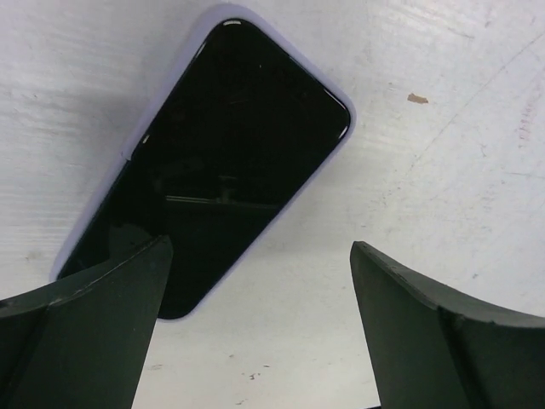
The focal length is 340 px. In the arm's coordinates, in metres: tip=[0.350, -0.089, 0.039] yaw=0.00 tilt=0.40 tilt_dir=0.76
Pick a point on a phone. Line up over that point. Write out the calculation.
Phone: pixel (247, 119)
Going straight down, the gripper lands at: (250, 223)
Error right in the image ≈ 0.000 m
Error up in the image ≈ 0.053 m
Image right, in the arm's axes = (cos(yaw), sin(yaw)) = (cos(0.00), sin(0.00)) = (1.000, 0.000)
Image up, in the arm's axes = (-sin(yaw), cos(yaw)) = (0.000, 1.000)
Move = error right × image right + error up × image up = 0.000 × (1.000, 0.000) + 0.053 × (0.000, 1.000) = (0.000, 0.053) m
Goal = tip + move = (0.350, -0.089) + (0.000, 0.053) = (0.350, -0.036) m
Length of the move = √(0.000² + 0.053²) = 0.053 m
Lined up before moving (within 0.02 m)? 0.053 ≥ 0.02, so no
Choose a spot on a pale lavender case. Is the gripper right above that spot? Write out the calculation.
Pale lavender case: pixel (220, 13)
Going straight down, the gripper lands at: (250, 223)
Error right in the image ≈ -0.006 m
Error up in the image ≈ 0.089 m
Image right, in the arm's axes = (cos(yaw), sin(yaw)) = (cos(0.00), sin(0.00)) = (1.000, 0.000)
Image up, in the arm's axes = (-sin(yaw), cos(yaw)) = (0.000, 1.000)
Move = error right × image right + error up × image up = -0.006 × (1.000, 0.000) + 0.089 × (0.000, 1.000) = (-0.006, 0.089) m
Goal = tip + move = (0.350, -0.089) + (-0.006, 0.089) = (0.344, 0.000) m
Length of the move = √((-0.006)² + 0.089²) = 0.089 m
Lined up (within 0.02 m)? 0.089 ≥ 0.02, so no
